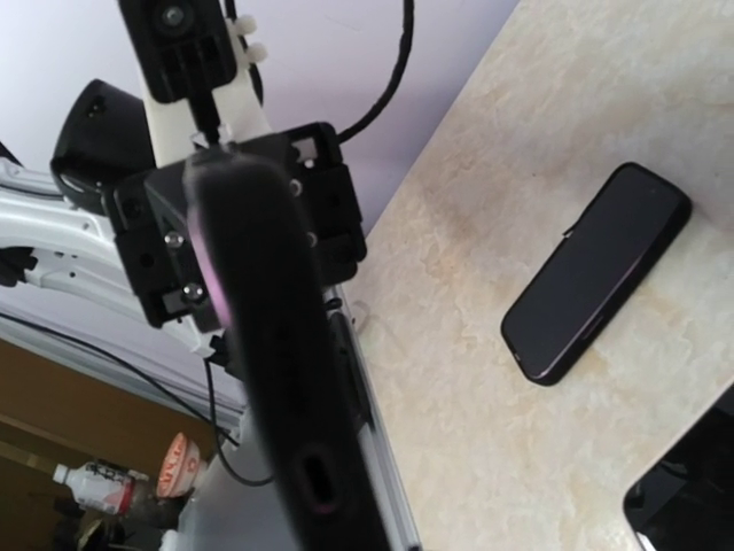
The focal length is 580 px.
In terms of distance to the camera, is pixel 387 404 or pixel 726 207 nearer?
pixel 726 207

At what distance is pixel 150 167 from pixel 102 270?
0.247m

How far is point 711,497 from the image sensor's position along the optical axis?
226 millimetres

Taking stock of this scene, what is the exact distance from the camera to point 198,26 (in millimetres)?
200

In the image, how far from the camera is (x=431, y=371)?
49.1cm

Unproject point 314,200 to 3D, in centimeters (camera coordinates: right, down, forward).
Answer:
(-1.9, -3.1, 24.0)

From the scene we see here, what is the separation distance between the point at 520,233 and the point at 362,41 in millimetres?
365

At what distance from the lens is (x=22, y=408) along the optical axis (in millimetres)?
1521

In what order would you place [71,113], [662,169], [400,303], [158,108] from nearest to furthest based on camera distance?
[158,108] → [71,113] → [662,169] → [400,303]

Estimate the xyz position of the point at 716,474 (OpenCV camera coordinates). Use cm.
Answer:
(15.8, 8.8, 22.9)

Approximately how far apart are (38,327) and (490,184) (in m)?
0.647

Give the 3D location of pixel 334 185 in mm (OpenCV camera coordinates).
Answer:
(-11, -37, 241)

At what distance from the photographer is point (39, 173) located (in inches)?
16.57

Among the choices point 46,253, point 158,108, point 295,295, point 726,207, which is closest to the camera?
point 295,295

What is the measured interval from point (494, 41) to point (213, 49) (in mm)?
553

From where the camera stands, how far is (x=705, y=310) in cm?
28.2

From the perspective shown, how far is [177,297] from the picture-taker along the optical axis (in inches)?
9.45

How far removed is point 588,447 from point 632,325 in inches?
2.95

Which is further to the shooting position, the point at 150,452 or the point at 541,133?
the point at 150,452

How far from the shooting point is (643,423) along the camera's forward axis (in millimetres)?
287

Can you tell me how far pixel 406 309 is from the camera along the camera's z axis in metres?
0.581

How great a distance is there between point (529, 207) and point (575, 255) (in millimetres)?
101

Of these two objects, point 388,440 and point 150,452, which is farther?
point 150,452
